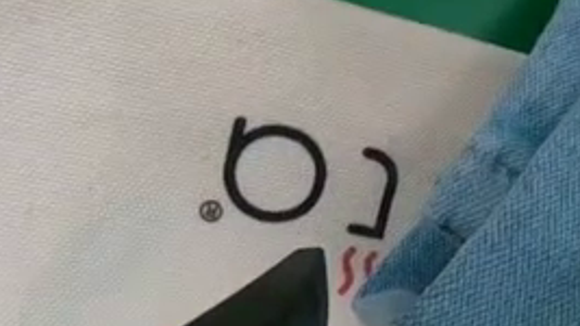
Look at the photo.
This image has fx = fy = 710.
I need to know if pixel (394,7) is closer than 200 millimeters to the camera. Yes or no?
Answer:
yes
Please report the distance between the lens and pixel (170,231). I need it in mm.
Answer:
Somewhere near 141 millimeters.
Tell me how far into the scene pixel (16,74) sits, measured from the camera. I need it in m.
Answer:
Around 0.14 meters.
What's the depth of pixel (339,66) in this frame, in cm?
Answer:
It's 14 centimeters away.
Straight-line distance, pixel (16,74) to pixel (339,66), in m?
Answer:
Looks like 0.06 meters.
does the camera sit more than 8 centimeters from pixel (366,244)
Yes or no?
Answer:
yes
